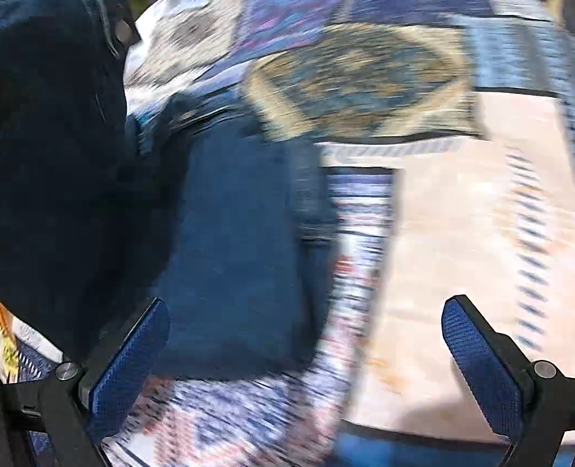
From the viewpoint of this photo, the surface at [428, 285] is 0.202 m away.
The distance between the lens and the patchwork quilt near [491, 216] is 0.199 m.
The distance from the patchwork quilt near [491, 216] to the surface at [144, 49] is 0.766 m.
